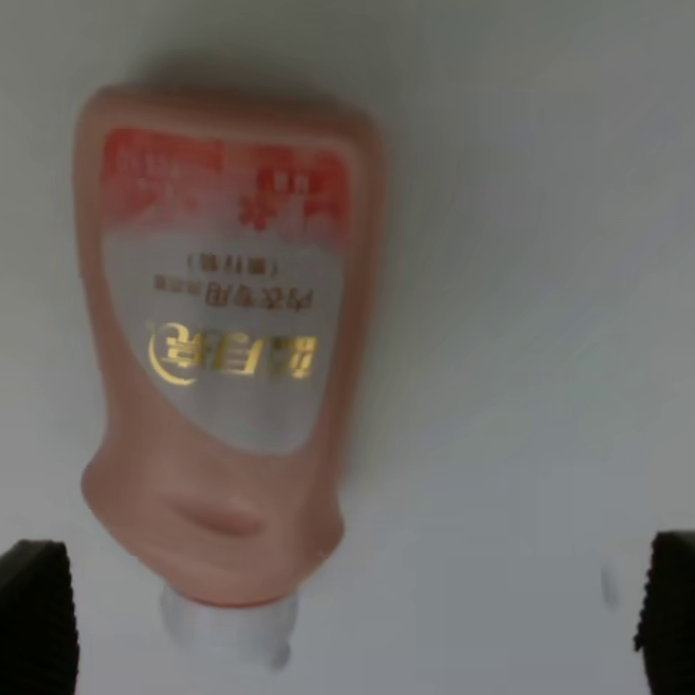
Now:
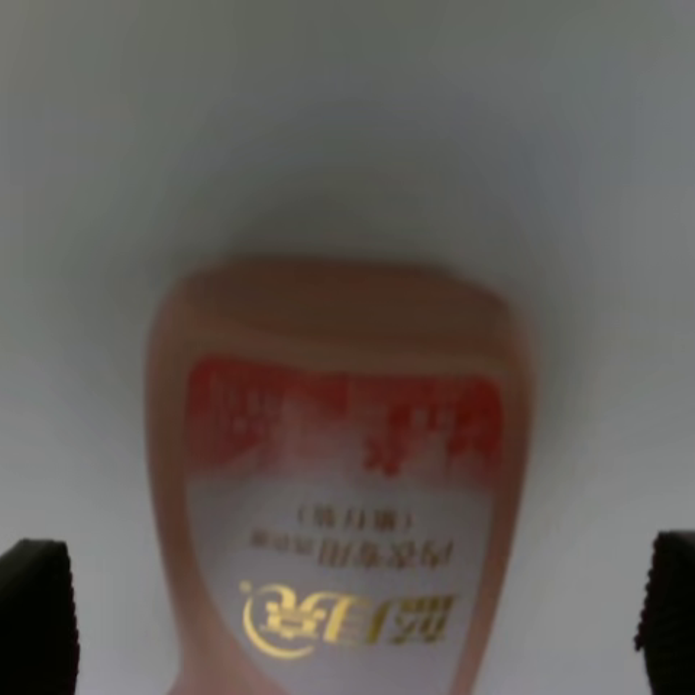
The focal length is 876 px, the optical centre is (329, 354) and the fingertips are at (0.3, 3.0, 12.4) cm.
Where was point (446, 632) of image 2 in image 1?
[311, 370]
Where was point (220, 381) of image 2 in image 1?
[126, 149]
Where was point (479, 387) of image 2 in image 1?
[328, 157]
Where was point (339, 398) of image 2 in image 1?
[216, 161]
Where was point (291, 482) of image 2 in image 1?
[182, 234]
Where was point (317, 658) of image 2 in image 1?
[207, 385]
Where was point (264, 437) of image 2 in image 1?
[160, 196]
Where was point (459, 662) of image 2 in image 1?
[323, 399]
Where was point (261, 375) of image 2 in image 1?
[155, 142]
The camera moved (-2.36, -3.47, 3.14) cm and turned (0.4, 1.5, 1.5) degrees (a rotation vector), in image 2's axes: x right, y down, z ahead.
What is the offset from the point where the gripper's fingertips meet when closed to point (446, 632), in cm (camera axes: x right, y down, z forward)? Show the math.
In image 1: (311, 370)
Lens distortion: small
Corrected for the turn = (311, 370) rotated by (-0.4, -1.5, -1.5) degrees = (289, 377)
Disparity in y = 377 - 632 = -255 px
Pixels from centre = 377 - 354 = 23 px
Depth = (focal length * move down - pixels from centre * move ahead) / disparity = (876 * (-3.47) - 23 * 3.14) / (-255) = (-3039.72 - 72.22) / (-255) = -3111.94 / (-255) = 12.2 cm
Right of the camera = (x - centre x) * depth / focal length = (446 - 329) * 12.2 / 876 = 1.6 cm
Down from the camera = (y - centre y) * depth / focal length = (632 - 354) * 12.2 / 876 = 3.9 cm
Offset = (right, down, depth) - fingertips = (1.6, 3.9, 12.2) - (0.3, 3.0, 12.4) = (1.3, 0.9, -0.2) cm
Between the fingers? yes
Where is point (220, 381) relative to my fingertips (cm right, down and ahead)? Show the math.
In image 1: (126, 149)
Lens distortion: small
Corrected for the turn = (126, 149) rotated by (-0.4, -1.5, -1.5) degrees = (97, 160)
Disparity in y = 160 - 381 = -221 px
Pixels from centre = 160 - 354 = -194 px
Depth = (focal length * move down - pixels from centre * move ahead) / disparity = (876 * (-3.47) - (-194) * 3.14) / (-221) = (-3039.72 - (-609.16)) / (-221) = -2430.56 / (-221) = 11.0 cm
Right of the camera = (x - centre x) * depth / focal length = (220 - 329) * 11.0 / 876 = -1.4 cm
Down from the camera = (y - centre y) * depth / focal length = (381 - 354) * 11.0 / 876 = 0.3 cm
Offset = (right, down, depth) - fingertips = (-1.4, 0.3, 11.0) - (0.3, 3.0, 12.4) = (-1.7, -2.7, -1.4) cm
Between the fingers? no
